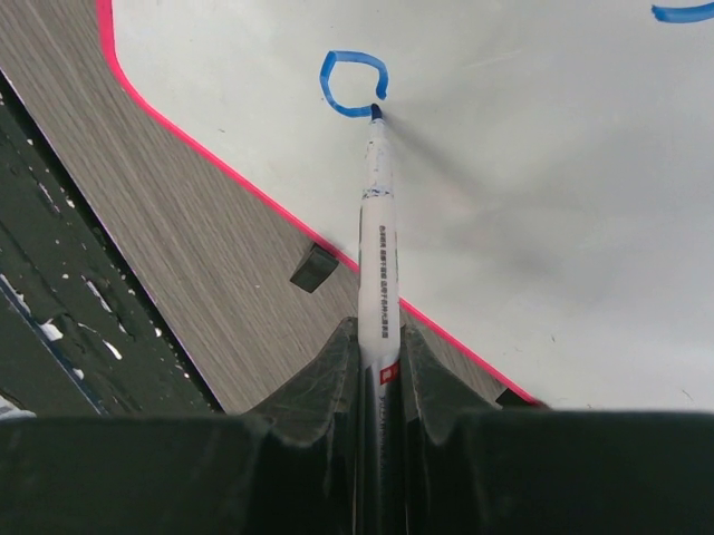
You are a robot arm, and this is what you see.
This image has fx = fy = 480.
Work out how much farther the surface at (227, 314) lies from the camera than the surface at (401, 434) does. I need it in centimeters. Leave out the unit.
17.6
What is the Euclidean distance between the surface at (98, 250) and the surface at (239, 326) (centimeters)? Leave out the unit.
8.3
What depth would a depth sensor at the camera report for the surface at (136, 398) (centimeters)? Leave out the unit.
29.8
